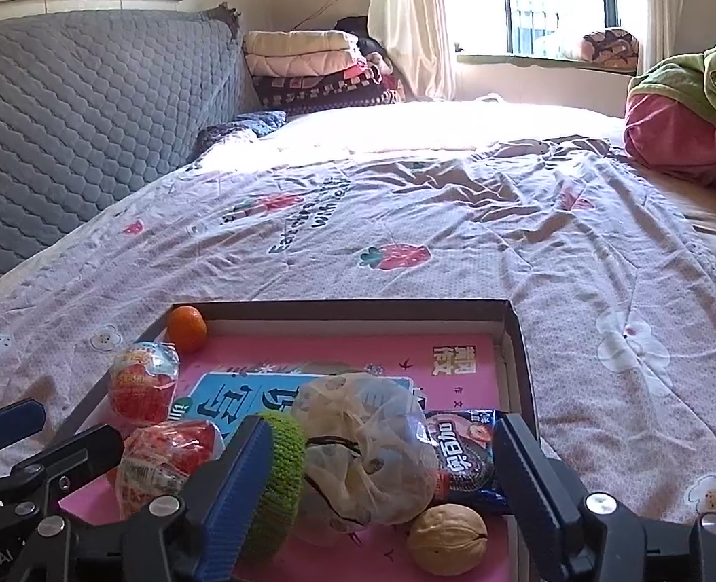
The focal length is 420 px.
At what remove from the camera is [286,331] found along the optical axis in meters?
0.34

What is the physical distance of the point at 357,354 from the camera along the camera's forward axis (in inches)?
12.18

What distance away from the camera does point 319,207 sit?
1.890 feet

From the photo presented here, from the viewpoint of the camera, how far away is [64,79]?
726mm

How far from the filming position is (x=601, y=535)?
0.06 m

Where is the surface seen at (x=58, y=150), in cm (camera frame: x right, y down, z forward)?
(-68.5, -32.7, 72.9)

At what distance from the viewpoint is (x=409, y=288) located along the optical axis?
38.9cm

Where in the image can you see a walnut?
(448,538)

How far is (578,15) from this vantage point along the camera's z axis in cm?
247.9

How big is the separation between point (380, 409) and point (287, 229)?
385mm

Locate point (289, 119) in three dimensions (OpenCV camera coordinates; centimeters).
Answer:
(-29.3, -71.6, 162.3)

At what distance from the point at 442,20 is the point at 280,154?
6.296 feet

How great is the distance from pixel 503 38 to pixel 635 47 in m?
1.07

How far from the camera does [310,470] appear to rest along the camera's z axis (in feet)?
0.54

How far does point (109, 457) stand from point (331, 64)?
1855mm

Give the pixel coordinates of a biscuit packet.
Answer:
(462,457)

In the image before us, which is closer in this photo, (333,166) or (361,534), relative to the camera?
(361,534)

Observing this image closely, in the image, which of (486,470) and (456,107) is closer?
(486,470)

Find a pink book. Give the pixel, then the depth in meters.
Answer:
[323, 572], 0.161 meters

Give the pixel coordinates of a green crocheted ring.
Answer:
(278, 491)

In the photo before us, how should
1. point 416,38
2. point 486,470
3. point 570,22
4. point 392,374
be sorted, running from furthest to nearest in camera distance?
point 570,22 → point 416,38 → point 392,374 → point 486,470
